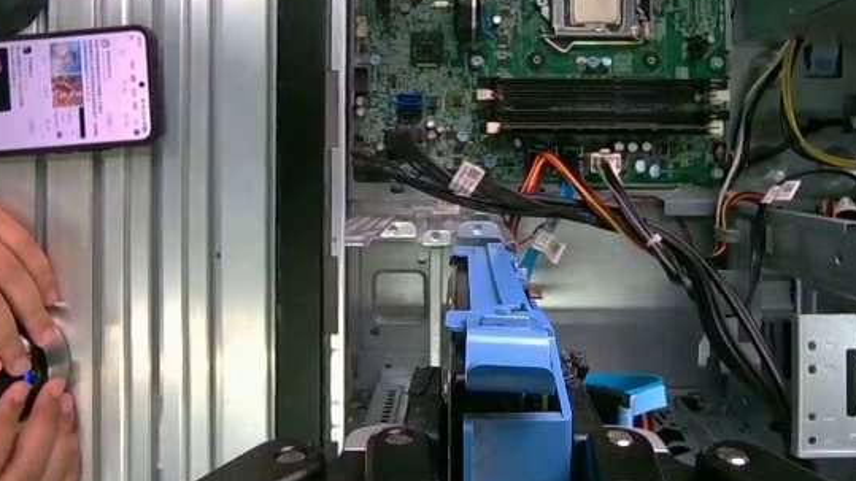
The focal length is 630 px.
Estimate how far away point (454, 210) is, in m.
0.382
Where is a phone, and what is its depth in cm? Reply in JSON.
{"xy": [51, 92], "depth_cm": 41.3}
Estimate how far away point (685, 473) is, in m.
0.110
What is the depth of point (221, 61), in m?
0.427
